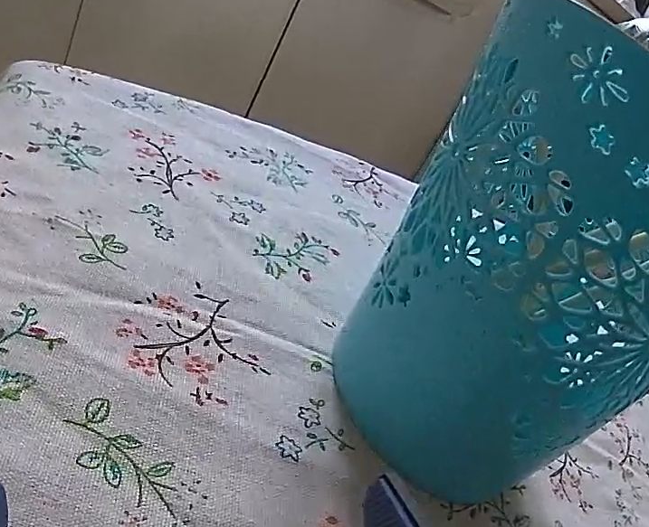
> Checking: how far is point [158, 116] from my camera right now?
~305 mm
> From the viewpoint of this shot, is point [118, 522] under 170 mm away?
yep
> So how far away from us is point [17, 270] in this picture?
~168 mm
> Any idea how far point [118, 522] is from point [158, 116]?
~241 mm
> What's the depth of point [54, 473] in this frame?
~124 mm
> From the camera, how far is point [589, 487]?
~255 mm
